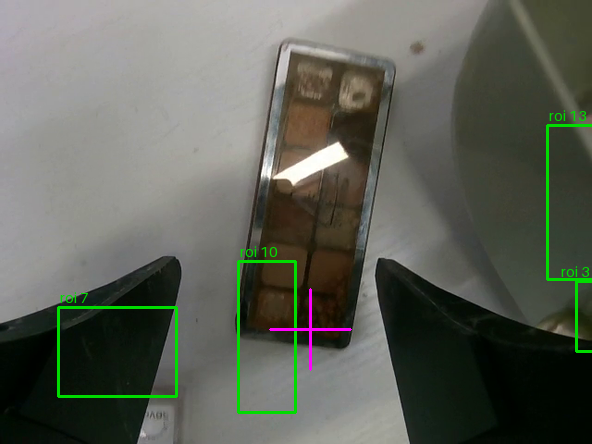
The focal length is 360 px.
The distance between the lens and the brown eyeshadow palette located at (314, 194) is 160 mm.
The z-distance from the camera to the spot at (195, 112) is 161 mm.
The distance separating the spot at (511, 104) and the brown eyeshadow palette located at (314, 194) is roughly 86 mm.
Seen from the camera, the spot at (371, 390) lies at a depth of 175 mm.
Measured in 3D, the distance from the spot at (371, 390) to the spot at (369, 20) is 174 mm.
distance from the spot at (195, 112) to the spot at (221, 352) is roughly 110 mm
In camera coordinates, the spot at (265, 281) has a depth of 161 mm.
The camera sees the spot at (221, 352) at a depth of 168 mm.
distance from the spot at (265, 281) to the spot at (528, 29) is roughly 124 mm
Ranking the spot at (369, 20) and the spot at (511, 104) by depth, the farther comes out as the spot at (369, 20).
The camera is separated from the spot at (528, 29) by 74 mm.
